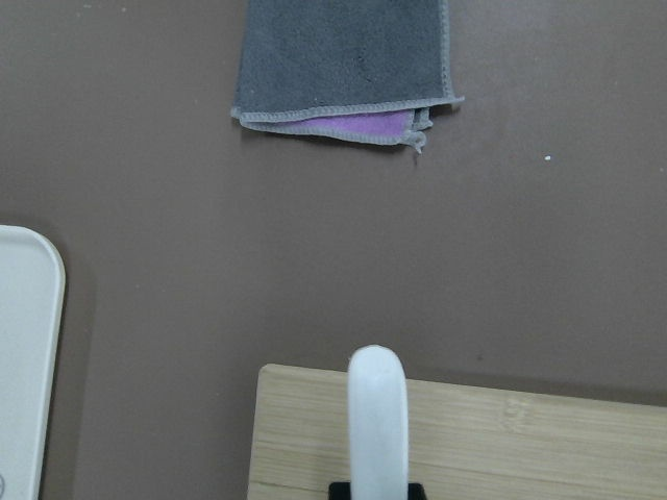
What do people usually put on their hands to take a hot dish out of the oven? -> Oven mitts
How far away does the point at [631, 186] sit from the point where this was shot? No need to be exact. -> about 27 centimeters
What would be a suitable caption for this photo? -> A robot's-eye view of a brown tabletop with folded cloth, a wooden board and a white object at the side.
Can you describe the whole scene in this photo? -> A brown surface is seen from above, with folded grey and purple cloth at the top and part of a white object with a rounded corner at the left. At the bottom, a long white piece with a rounded end extends over a light wooden board.
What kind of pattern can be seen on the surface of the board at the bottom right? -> Wood grain
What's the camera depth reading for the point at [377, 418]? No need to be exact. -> about 14 centimeters
